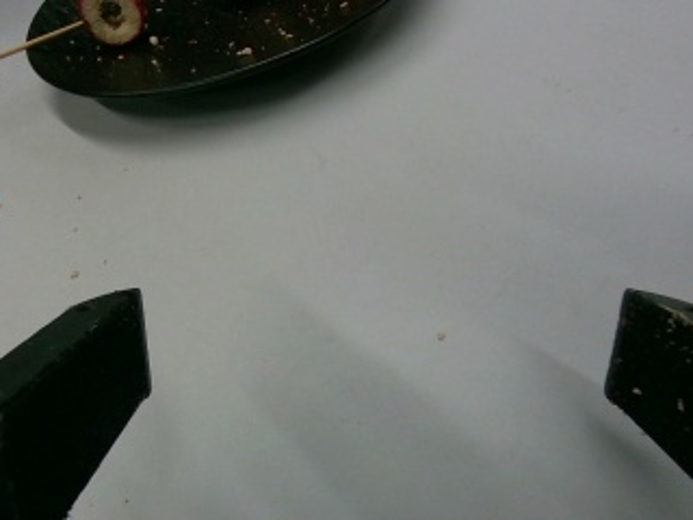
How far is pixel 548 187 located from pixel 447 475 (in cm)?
9.1

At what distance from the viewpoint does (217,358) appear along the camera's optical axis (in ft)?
0.429

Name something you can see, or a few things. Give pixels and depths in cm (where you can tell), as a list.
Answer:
- skewer (14, 50)
- plate (232, 42): 21.0 cm

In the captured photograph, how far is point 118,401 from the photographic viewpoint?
0.074 meters

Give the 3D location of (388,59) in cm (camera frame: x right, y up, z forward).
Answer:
(1.8, 8.5, 20.1)

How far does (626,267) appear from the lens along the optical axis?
0.413ft

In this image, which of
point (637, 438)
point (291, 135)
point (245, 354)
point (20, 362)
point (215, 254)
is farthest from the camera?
point (291, 135)

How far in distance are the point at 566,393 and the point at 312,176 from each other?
10.4 cm

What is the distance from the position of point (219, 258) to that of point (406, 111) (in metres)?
0.089

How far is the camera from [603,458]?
10.1 centimetres

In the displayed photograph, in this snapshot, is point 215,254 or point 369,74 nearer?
point 215,254

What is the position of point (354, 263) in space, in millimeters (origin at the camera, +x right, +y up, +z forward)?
(2, -1, 142)

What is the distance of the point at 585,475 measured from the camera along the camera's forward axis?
0.327 ft

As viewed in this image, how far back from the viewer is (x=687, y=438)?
72 mm

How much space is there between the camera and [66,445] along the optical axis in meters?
0.062

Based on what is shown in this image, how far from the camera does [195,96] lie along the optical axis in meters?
0.211

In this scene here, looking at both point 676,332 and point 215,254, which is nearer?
point 676,332

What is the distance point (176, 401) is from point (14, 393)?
75 mm
